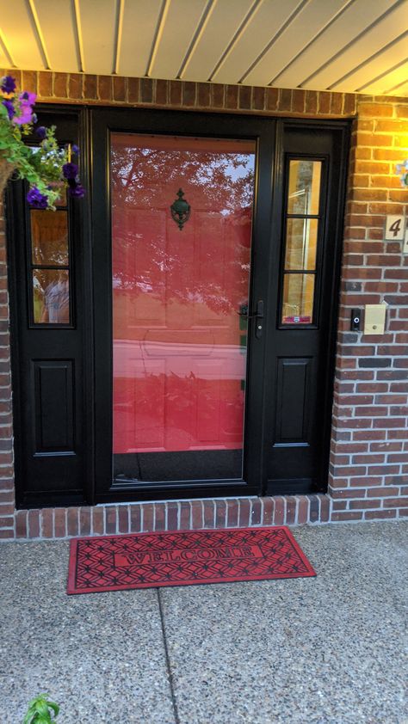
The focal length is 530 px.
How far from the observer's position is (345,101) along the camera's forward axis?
2.95 metres

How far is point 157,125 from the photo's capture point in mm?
2883

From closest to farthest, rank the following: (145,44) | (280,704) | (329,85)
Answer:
(280,704) < (145,44) < (329,85)

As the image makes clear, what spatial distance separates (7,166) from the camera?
62.9 inches

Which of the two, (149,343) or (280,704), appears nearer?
(280,704)

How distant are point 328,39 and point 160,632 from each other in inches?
105

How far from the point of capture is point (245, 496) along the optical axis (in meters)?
3.29

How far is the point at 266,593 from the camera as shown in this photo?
2.55 metres

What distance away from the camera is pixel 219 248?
124 inches

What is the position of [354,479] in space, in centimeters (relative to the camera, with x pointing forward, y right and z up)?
(327, 92, -72)

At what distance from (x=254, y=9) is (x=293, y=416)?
2150mm

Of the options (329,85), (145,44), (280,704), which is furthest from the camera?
(329,85)

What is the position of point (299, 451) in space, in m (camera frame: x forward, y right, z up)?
(3.35, 0.61, -0.57)

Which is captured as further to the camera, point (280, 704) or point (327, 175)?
point (327, 175)

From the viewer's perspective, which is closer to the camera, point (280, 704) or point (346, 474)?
point (280, 704)

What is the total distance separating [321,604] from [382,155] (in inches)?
94.7

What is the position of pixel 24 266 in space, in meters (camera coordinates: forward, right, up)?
(2.89, -0.98, 0.52)

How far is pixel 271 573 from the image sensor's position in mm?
2701

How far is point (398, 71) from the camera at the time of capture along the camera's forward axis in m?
2.62

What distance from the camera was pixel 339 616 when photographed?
7.88ft

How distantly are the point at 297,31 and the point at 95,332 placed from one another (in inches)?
69.3

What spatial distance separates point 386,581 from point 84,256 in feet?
7.58

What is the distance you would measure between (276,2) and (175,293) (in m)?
1.55
